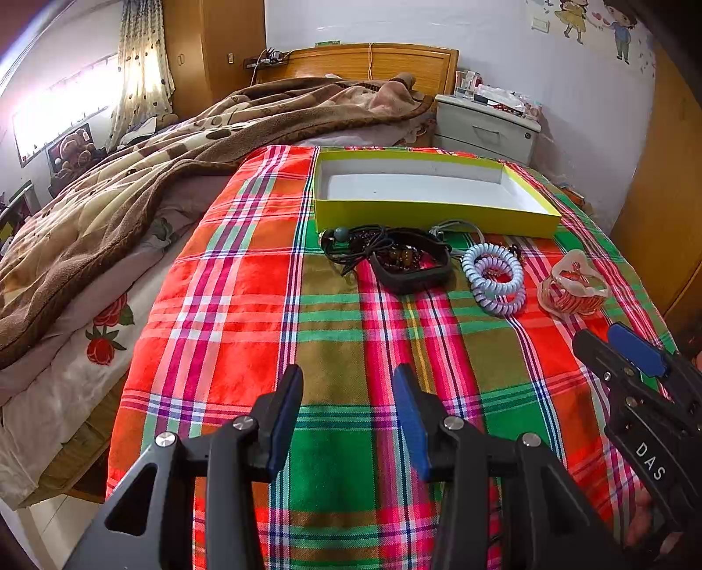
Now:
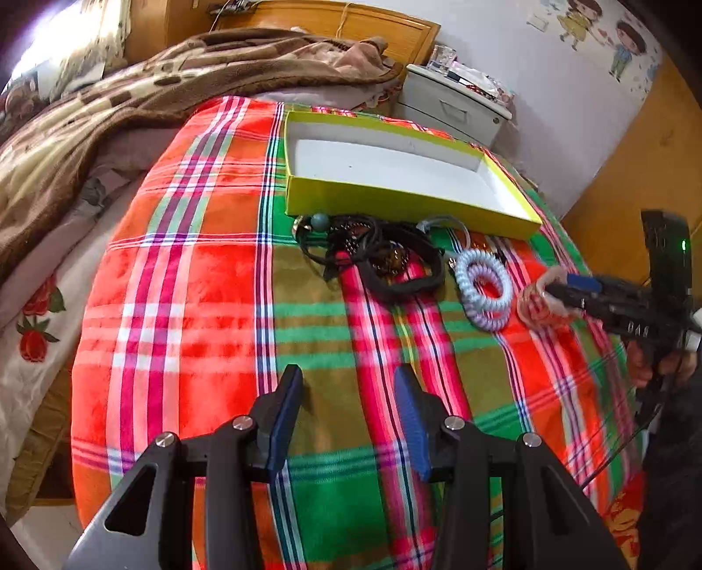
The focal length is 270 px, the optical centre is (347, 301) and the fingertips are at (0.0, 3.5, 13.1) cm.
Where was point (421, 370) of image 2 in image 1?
[426, 347]
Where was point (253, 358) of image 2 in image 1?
[279, 332]
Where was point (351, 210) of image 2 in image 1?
[369, 223]
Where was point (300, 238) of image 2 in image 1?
[325, 247]
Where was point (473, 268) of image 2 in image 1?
[481, 260]
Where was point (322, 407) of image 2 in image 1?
[330, 370]
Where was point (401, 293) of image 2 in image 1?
[408, 283]
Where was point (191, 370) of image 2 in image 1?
[230, 340]
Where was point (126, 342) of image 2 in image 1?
[183, 321]
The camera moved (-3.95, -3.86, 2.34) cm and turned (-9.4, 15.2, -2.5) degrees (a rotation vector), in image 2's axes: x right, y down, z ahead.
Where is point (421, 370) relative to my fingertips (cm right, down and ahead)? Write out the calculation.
In image 1: (426, 347)
Lens distortion: small
Corrected for the turn = (426, 347) rotated by (9.4, -15.2, 2.5) degrees = (351, 303)
Parallax in x = 351 - 421 = -70 px
Pixels from centre = 351 - 347 = 4 px
Depth = (focal length · move right - pixels from centre · move ahead) / parallax = (270 · (-3.95) - 4 · 2.34) / (-70) = (-1066.5 - 9.36) / (-70) = -1075.86 / (-70) = 15.4 cm
Right of the camera ≈ 4.4 cm
Down from the camera ≈ 4.2 cm
From the fingertips = (right, down, depth) - fingertips = (4.4, 4.2, 15.4) - (0.0, 3.5, 13.1) = (4.4, 0.7, 2.3) cm
Is that point where the fingertips would close? no
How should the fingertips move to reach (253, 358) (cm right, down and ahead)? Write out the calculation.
In image 1: (279, 332)
Lens distortion: small
Corrected for the turn = (279, 332) rotated by (9.4, -15.2, 2.5) degrees = (195, 283)
Parallax in y = 283 - 358 = -75 px
Pixels from centre = 283 - 301 = -18 px
Depth = (focal length · move down - pixels from centre · move ahead) / parallax = (270 · (-3.86) - (-18) · 2.34) / (-75) = (-1042.2 - (-42.12)) / (-75) = -1000.08 / (-75) = 13.3 cm
Right of the camera ≈ -4.9 cm
Down from the camera ≈ 3.0 cm
From the fingertips = (right, down, depth) - fingertips = (-4.9, 3.0, 13.3) - (0.0, 3.5, 13.1) = (-4.9, -0.5, 0.2) cm
Is that point where the fingertips would close? maybe
